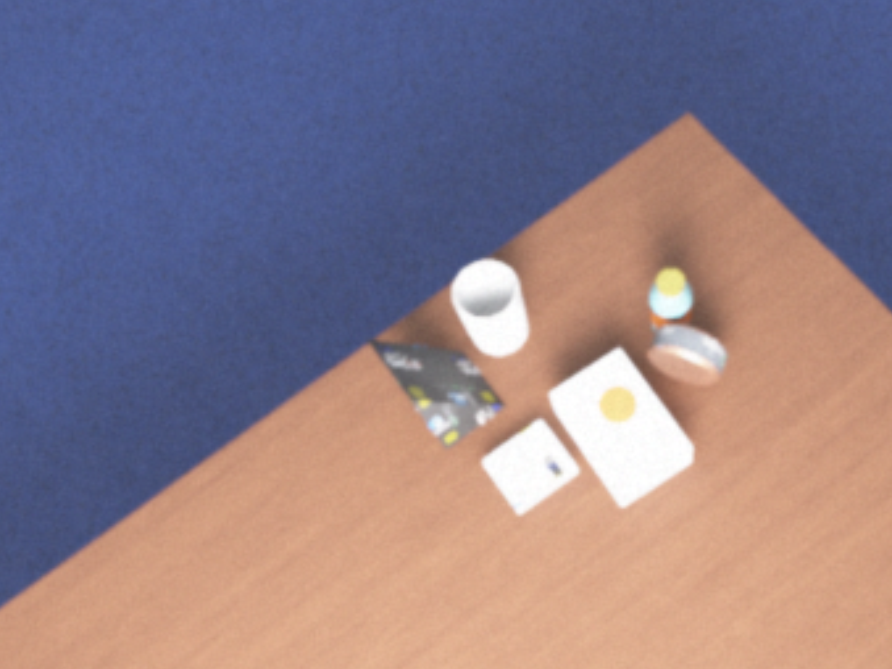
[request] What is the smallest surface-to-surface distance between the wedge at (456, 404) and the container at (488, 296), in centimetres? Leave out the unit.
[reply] 1.8
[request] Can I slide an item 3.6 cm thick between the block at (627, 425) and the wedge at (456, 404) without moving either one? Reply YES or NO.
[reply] YES
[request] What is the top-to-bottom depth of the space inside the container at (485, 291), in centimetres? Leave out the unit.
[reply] 9.8
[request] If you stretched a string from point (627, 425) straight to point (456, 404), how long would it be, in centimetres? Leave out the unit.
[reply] 18.8
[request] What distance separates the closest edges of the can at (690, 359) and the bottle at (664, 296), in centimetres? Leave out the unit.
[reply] 1.1
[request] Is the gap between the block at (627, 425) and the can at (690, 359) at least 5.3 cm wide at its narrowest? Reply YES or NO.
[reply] NO
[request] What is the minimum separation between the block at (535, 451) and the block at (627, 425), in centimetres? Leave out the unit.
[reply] 1.9
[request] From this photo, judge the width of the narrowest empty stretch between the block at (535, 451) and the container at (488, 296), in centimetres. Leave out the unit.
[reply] 10.2
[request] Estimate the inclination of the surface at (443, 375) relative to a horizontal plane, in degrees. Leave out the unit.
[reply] 63
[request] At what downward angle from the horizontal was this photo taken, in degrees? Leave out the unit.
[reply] 63
